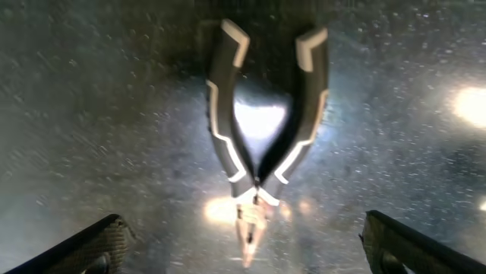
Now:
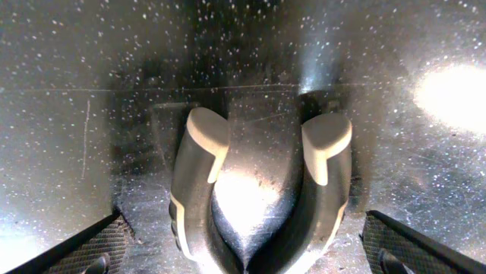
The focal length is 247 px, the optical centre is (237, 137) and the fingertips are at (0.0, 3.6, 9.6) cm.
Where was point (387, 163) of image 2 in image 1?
[358, 75]
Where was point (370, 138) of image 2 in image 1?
[345, 52]
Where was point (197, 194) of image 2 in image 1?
[226, 75]
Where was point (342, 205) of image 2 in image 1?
[325, 90]
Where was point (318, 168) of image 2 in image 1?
[304, 56]
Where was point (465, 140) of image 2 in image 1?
[414, 57]
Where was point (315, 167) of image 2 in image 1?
[303, 57]
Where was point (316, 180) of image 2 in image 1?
[304, 68]
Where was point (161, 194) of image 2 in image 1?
[198, 97]
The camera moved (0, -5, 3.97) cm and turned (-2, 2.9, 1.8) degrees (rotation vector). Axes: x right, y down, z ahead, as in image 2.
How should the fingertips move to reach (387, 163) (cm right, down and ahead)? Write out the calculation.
Match in image 1: (358, 75)
Lens distortion: small
Without the rotation = (358, 75) rotated by (2, -2.9, -1.8) degrees = (342, 64)
Parallax in y = 64 - 163 = -99 px
Pixels from centre = 64 - 137 = -73 px
Depth = (focal length * move down - pixels from centre * move ahead) / parallax = (247 * (-5) - (-73) * 3.97) / (-99) = (-1235 - (-289.81)) / (-99) = -945.19 / (-99) = 9.5 cm
Right of the camera = (x - centre x) * depth / focal length = (387 - 237) * 9.5 / 247 = 5.8 cm
Down from the camera = (y - centre y) * depth / focal length = (163 - 137) * 9.5 / 247 = 1.0 cm
From the fingertips = (right, down, depth) - fingertips = (5.8, 1.0, 9.5) - (0.0, 3.6, 9.6) = (5.8, -2.6, -0.1) cm
Between the fingers? no
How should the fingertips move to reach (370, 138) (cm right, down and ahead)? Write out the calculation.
Match in image 1: (345, 52)
Lens distortion: small
Without the rotation = (345, 52) rotated by (2, -2.9, -1.8) degrees = (329, 41)
Parallax in y = 41 - 138 = -97 px
Pixels from centre = 41 - 137 = -96 px
Depth = (focal length * move down - pixels from centre * move ahead) / parallax = (247 * (-5) - (-96) * 3.97) / (-97) = (-1235 - (-381.12)) / (-97) = -853.88 / (-97) = 8.8 cm
Right of the camera = (x - centre x) * depth / focal length = (370 - 237) * 8.8 / 247 = 4.7 cm
Down from the camera = (y - centre y) * depth / focal length = (138 - 137) * 8.8 / 247 = 0.0 cm
From the fingertips = (right, down, depth) - fingertips = (4.7, 0.0, 8.8) - (0.0, 3.6, 9.6) = (4.7, -3.6, -0.8) cm
Between the fingers? no
